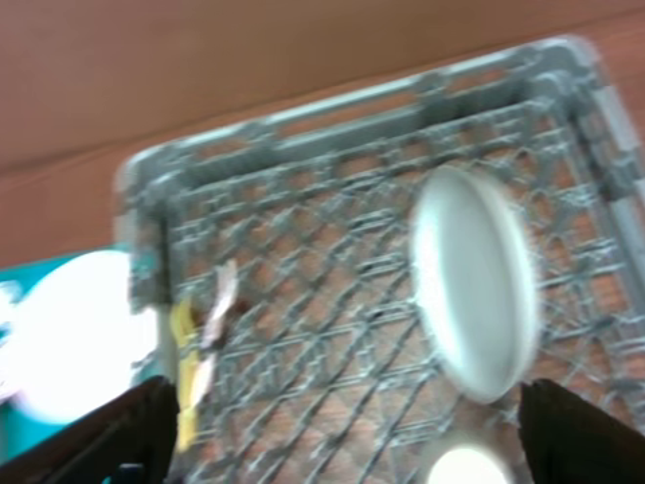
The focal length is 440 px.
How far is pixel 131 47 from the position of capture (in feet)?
1.58

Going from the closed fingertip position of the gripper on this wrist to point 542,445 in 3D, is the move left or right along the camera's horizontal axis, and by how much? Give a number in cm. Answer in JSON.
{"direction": "right", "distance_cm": 3.7}

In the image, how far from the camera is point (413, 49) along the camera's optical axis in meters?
0.53

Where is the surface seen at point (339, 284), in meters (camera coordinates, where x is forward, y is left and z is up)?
(0.475, -0.019, -0.046)

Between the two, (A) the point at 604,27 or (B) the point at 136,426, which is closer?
(B) the point at 136,426

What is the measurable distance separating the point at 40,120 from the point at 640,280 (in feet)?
2.29

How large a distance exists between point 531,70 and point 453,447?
37.0 cm

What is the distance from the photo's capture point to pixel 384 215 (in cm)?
48.2

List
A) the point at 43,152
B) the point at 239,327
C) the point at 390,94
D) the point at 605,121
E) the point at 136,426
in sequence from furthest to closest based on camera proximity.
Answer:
the point at 43,152 > the point at 239,327 > the point at 390,94 > the point at 605,121 > the point at 136,426

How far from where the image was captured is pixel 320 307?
47.1cm

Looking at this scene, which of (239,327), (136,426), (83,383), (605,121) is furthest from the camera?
(83,383)

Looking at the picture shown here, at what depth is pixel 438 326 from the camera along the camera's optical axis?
390 millimetres

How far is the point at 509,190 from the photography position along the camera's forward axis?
1.506 feet

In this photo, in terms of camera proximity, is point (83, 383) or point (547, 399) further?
point (83, 383)

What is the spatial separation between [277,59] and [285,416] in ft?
1.31

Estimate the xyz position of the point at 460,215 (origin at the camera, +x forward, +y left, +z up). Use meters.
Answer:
(0.349, -0.113, 0.021)

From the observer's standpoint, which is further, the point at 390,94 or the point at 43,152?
the point at 43,152

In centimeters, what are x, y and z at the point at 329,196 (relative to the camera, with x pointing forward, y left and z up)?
(50.6, -1.0, 5.2)

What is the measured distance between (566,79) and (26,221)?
69.8 centimetres

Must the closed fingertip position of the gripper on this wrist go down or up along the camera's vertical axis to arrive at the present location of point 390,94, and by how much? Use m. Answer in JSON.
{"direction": "up", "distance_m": 0.185}

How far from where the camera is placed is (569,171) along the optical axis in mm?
441

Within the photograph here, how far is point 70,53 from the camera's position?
1.578 feet

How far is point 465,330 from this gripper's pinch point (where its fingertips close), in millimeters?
301

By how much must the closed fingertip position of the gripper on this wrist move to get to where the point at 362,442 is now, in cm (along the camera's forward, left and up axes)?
(32.7, -3.4, -16.1)

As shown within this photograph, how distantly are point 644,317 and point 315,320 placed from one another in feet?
1.02

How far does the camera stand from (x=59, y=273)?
554 mm

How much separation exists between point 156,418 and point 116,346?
48.5 centimetres
